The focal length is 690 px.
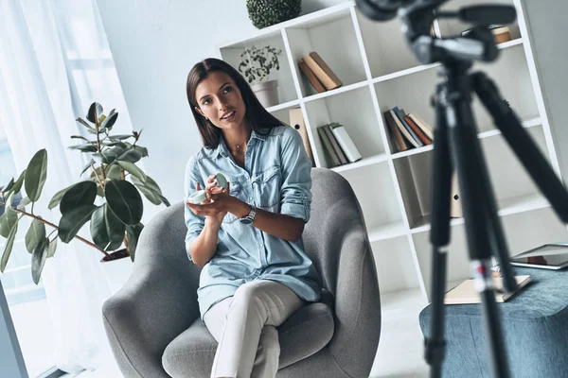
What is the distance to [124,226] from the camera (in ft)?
9.83

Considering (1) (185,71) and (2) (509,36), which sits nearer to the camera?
(2) (509,36)

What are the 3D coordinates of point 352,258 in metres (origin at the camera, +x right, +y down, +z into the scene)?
(0.21, 0.21, 2.14)

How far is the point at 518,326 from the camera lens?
1.81m

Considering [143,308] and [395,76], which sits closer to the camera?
[143,308]

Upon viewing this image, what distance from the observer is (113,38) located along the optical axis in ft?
12.5

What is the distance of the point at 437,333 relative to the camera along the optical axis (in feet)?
2.81

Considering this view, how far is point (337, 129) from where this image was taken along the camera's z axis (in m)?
3.32

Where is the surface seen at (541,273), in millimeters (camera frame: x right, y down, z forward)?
(783, 258, 2115)

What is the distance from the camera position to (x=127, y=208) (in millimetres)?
2885

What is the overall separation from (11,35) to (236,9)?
1.11 m

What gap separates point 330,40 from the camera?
137 inches

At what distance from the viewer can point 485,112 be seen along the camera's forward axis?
3318 mm

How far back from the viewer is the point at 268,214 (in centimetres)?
216

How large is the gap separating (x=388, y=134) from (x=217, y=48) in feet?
3.08

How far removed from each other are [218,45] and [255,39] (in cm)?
18

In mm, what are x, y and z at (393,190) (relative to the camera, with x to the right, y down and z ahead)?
(553, 7, 3510)

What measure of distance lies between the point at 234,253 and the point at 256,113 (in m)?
0.49

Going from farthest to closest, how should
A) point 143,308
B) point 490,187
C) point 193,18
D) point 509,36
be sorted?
point 193,18 > point 509,36 > point 143,308 > point 490,187

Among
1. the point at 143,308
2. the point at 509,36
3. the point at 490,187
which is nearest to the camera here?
the point at 490,187

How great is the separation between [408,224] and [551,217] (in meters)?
0.69

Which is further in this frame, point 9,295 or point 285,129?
point 9,295

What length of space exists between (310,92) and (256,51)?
34 cm
